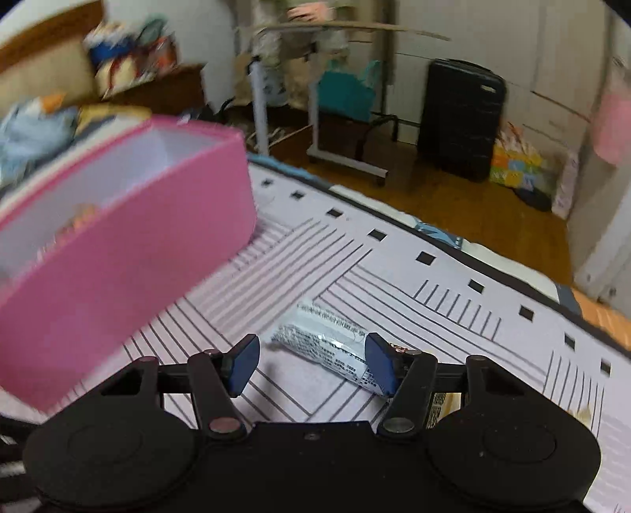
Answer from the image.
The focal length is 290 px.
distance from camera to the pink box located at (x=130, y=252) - 0.179 meters
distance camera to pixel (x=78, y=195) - 0.268 meters
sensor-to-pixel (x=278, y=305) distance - 0.230 meters
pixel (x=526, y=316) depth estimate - 0.206 meters
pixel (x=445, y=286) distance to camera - 0.236 meters
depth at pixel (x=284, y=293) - 0.239 meters
